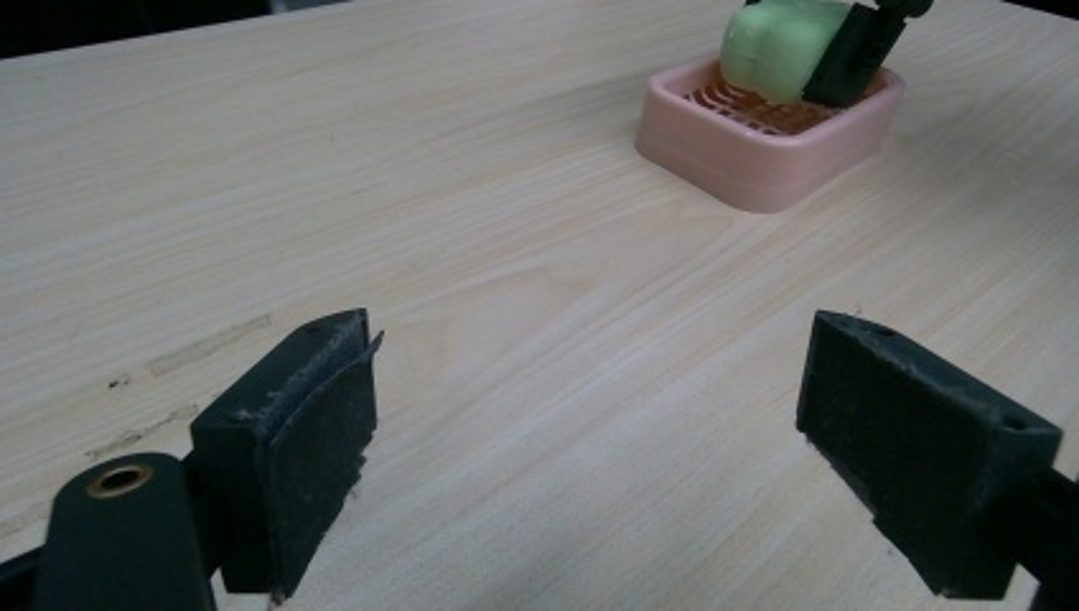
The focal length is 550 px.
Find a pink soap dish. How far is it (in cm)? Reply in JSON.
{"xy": [759, 151], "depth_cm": 23.4}
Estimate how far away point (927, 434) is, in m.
0.073
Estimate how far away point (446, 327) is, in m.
0.196
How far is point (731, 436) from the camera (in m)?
0.169
